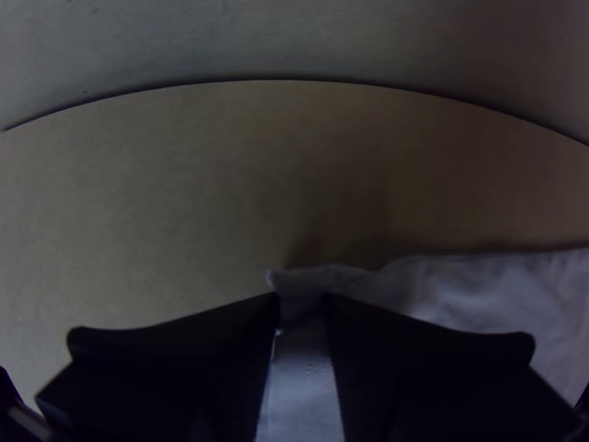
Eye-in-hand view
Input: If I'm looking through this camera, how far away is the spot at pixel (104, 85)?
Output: roughly 15.3 cm
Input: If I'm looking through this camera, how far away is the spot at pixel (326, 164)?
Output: roughly 13.1 cm
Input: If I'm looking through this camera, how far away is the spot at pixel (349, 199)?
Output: roughly 12.9 cm
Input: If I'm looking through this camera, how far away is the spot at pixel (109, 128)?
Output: roughly 13.7 cm
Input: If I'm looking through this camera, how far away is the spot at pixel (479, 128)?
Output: roughly 13.8 cm
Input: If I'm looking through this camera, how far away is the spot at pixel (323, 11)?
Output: roughly 11.1 cm
